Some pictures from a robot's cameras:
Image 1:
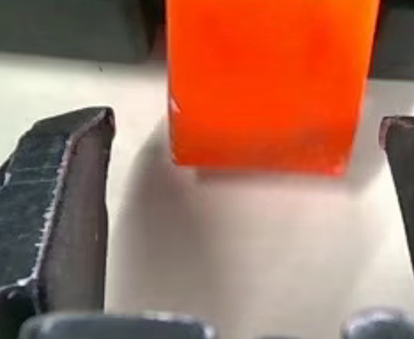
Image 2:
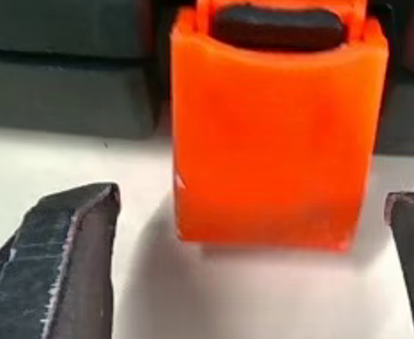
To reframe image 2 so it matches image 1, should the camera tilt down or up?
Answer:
Down
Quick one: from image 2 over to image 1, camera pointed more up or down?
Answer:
Down
